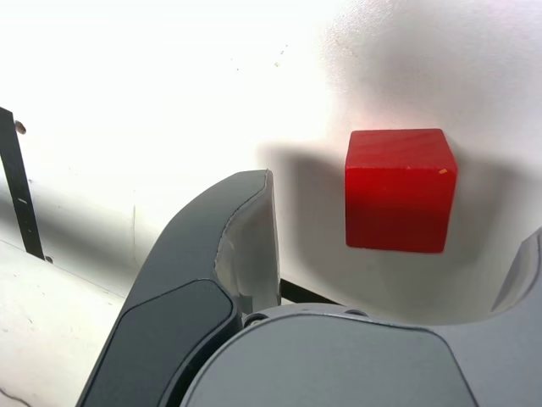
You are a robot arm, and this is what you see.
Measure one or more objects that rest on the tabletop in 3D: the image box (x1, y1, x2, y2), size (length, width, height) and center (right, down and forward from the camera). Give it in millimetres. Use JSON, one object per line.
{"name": "red cube", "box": [345, 129, 457, 253], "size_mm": [40, 39, 40], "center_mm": [55, -8, 147]}

